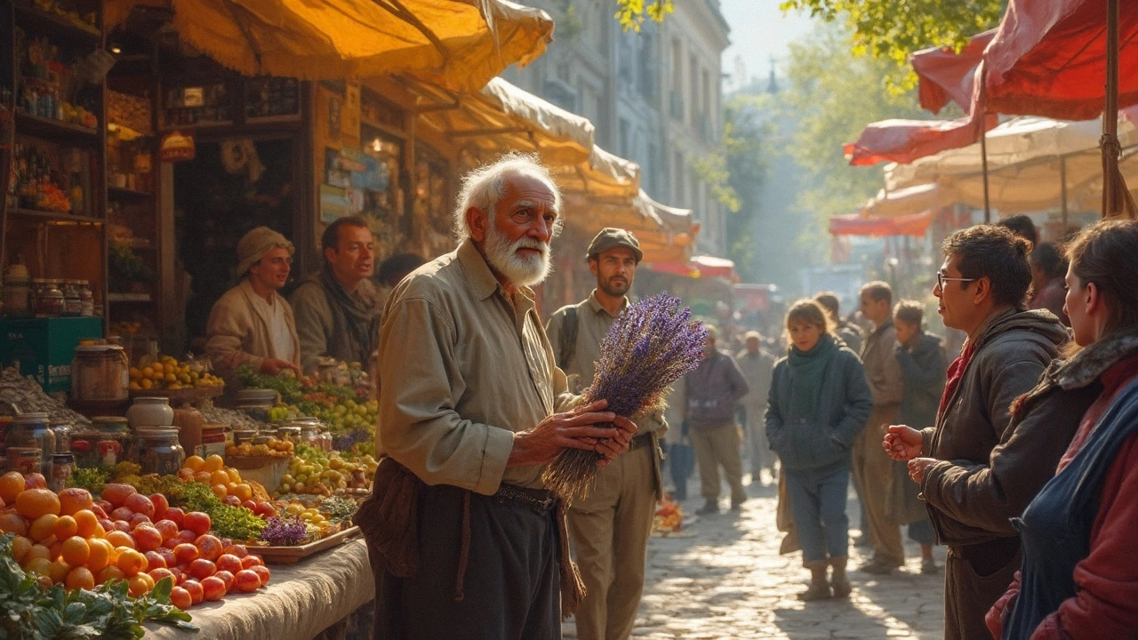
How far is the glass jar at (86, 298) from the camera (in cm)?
669.1
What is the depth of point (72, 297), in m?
6.55
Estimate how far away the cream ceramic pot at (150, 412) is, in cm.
544.5
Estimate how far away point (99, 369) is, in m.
5.84
